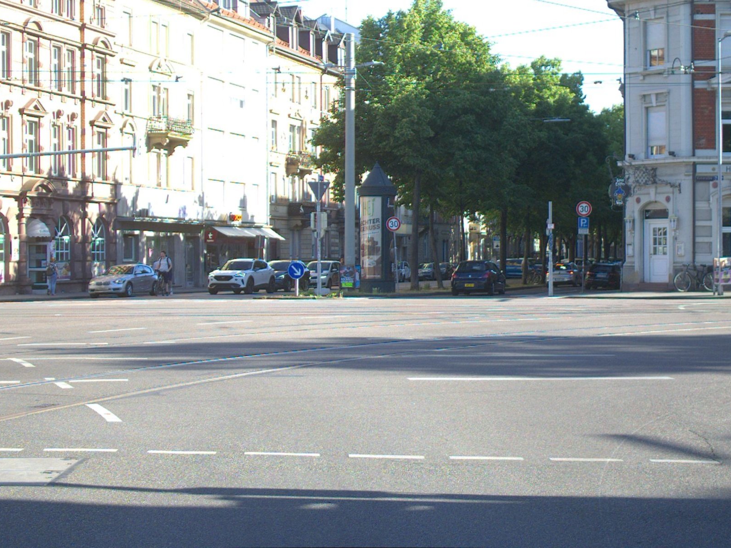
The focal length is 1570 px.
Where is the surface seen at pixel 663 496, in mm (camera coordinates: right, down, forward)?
(1816, 1349, 9567)

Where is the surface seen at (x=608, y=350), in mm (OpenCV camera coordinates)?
(3375, 1045, 21742)

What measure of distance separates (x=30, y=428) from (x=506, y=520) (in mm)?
4978

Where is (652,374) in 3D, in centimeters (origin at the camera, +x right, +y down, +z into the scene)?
(327, 113, 1787)

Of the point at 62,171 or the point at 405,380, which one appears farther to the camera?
the point at 62,171

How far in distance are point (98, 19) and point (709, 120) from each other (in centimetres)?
3036

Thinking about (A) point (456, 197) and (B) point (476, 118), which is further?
(A) point (456, 197)

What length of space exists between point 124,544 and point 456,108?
61.7 meters

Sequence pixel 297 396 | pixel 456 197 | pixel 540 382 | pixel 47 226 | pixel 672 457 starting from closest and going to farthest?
pixel 672 457 < pixel 297 396 < pixel 540 382 < pixel 47 226 < pixel 456 197

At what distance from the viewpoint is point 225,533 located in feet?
26.5

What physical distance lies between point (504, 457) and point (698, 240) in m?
48.0

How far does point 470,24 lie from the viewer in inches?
2736

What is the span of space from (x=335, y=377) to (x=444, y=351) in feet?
13.4

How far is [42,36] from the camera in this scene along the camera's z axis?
223 ft

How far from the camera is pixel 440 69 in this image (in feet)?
223

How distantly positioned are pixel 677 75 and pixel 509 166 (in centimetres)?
1250

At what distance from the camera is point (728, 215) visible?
5766 centimetres

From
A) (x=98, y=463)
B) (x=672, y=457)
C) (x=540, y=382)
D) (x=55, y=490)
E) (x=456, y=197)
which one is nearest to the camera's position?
(x=55, y=490)

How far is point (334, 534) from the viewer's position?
8.15 meters

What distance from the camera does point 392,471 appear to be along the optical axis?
10.2 meters

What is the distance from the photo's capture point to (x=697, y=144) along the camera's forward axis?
2272 inches

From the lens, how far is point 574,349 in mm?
21596

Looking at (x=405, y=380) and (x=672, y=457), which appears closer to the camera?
(x=672, y=457)
